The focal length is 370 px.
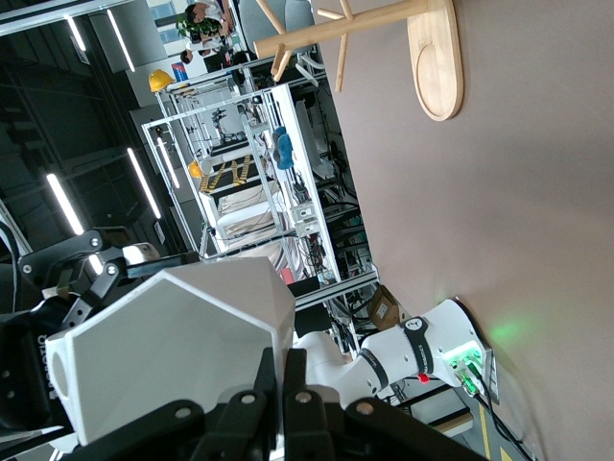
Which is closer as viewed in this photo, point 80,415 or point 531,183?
point 80,415

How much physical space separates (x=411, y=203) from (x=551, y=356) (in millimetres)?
470

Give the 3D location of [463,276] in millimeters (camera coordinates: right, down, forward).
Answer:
(333, 95, 797)

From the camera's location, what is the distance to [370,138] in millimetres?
1083

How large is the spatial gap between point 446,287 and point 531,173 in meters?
0.46

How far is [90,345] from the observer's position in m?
0.16

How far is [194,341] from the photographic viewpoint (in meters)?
0.20

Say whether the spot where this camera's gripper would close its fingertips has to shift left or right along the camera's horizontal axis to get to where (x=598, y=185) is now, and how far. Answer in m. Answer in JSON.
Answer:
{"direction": "right", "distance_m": 0.333}

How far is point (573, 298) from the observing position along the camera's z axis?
502 mm

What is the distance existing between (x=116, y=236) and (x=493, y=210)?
1.867 feet

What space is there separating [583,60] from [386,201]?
768 mm

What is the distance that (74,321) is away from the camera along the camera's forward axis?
9.43 inches

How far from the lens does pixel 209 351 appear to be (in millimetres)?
204

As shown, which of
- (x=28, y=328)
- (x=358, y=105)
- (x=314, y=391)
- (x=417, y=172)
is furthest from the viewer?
(x=358, y=105)

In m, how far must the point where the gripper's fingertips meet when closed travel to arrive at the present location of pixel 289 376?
0.03

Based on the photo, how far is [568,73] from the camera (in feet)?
1.32

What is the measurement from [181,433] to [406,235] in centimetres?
101.9

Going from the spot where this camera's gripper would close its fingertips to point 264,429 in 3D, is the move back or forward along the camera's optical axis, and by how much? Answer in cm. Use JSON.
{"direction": "back", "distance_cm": 4.9}

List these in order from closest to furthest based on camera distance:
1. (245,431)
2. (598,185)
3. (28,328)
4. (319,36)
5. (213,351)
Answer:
(245,431)
(213,351)
(28,328)
(598,185)
(319,36)

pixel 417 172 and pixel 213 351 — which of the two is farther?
pixel 417 172

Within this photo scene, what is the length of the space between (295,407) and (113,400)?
10.7 centimetres

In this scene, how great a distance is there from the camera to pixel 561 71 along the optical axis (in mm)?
408

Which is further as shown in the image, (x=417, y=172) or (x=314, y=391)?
(x=417, y=172)

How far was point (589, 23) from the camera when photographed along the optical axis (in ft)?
1.19

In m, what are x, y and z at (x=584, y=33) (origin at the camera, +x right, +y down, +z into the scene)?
(0.277, -0.200, 0.371)

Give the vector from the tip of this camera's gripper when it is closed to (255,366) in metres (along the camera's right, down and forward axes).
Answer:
(-0.019, 0.014, 0.040)

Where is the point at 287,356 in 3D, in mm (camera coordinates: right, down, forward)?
(-9, 50, 149)
